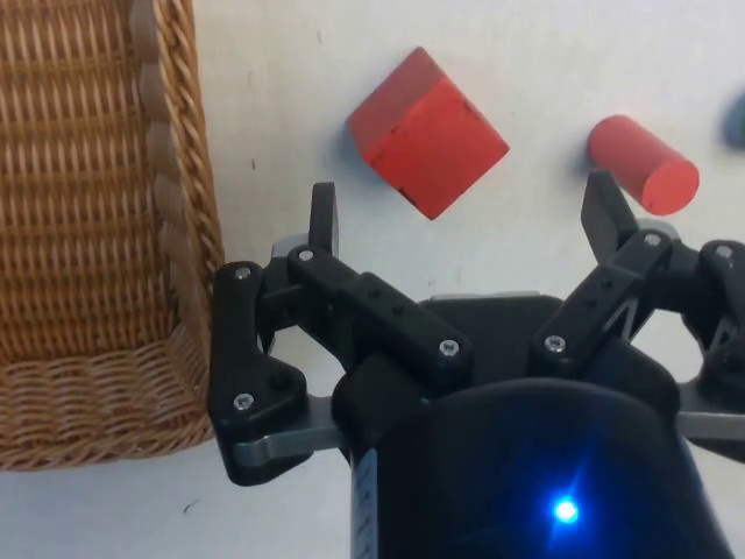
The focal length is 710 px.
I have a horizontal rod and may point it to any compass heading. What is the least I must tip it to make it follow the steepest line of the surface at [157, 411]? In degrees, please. 71
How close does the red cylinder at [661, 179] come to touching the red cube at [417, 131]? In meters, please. 0.065
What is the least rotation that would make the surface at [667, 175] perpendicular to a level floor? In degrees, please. 85
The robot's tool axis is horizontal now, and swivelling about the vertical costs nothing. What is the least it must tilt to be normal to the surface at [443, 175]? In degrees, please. 89
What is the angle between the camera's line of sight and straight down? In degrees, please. 33
